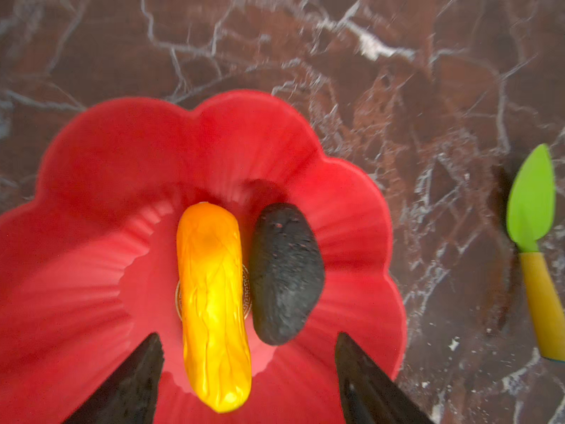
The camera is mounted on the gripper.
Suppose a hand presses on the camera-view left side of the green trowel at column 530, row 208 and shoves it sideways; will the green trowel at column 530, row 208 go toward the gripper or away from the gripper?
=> Away from the gripper
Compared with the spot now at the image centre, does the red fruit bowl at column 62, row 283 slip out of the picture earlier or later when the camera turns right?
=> Earlier
